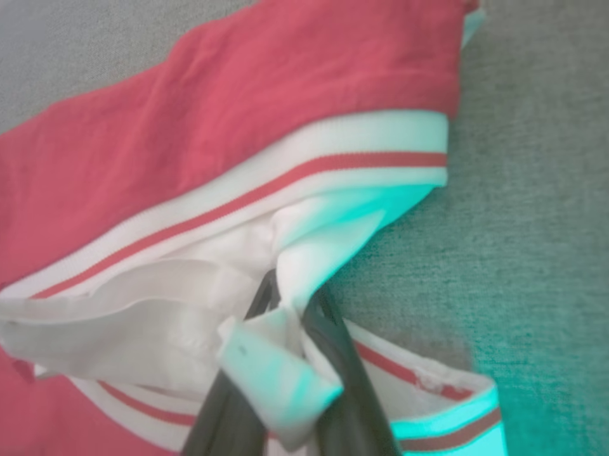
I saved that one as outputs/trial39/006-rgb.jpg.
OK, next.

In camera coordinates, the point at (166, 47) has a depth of 15 cm.
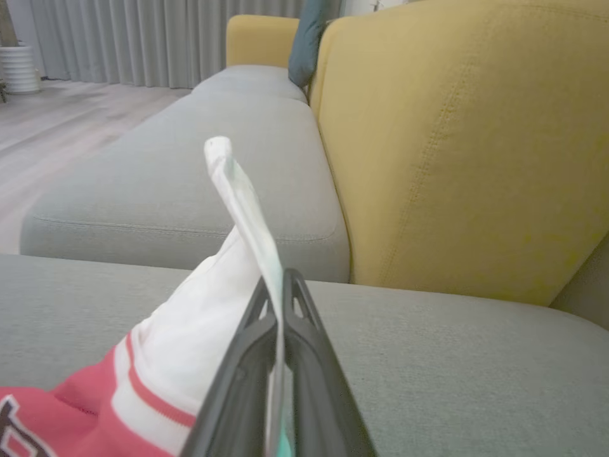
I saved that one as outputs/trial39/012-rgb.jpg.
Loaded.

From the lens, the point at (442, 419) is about 22 cm away.
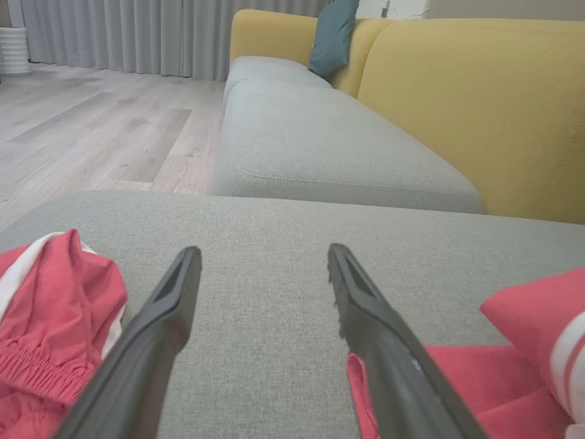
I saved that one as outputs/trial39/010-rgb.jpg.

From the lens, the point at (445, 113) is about 93 cm away.
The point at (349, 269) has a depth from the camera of 9 cm.
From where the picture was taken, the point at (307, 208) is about 44 cm away.
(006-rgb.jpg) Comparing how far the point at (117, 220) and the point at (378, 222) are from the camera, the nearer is the point at (378, 222).
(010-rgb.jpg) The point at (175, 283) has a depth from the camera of 8 cm.
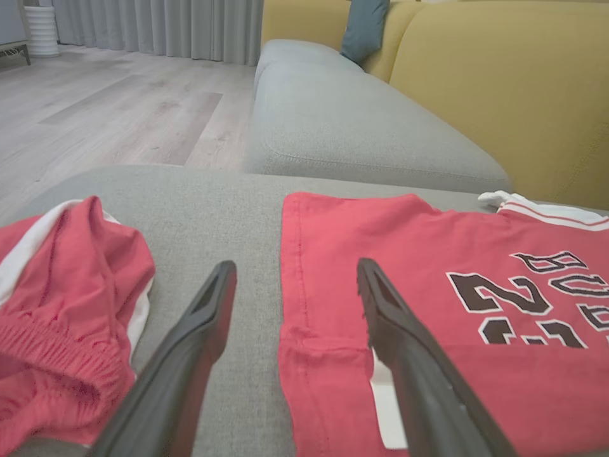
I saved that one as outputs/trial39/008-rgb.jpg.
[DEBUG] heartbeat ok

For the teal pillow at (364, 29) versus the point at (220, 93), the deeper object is the point at (220, 93).
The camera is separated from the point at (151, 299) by 21 cm.
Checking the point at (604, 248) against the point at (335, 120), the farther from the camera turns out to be the point at (335, 120).
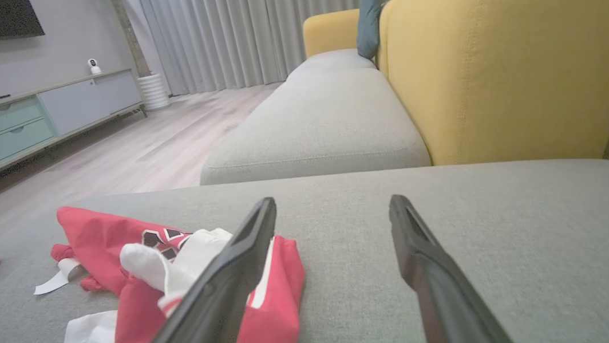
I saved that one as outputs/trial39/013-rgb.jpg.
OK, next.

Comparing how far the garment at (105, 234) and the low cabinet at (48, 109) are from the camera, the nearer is the garment.
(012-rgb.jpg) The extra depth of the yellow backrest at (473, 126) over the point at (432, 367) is 9 cm.
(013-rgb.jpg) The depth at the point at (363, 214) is 33 cm.
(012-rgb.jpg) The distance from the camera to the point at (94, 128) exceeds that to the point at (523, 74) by 158 cm.
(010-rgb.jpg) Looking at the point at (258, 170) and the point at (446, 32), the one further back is the point at (446, 32).
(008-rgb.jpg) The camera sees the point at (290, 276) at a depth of 24 cm.
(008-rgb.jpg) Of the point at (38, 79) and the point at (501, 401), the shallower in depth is the point at (501, 401).
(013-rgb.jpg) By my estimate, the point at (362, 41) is 180 cm from the camera.
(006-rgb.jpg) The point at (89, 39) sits 18 cm from the camera.
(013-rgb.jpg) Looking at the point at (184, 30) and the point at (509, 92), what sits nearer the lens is the point at (509, 92).
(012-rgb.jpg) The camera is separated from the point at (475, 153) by 37 cm.
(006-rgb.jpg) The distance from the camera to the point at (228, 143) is 10 cm.
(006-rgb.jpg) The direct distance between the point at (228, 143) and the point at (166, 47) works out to 9 cm.
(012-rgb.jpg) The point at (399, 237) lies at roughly 45 cm from the camera.
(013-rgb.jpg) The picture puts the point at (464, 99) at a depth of 49 cm.
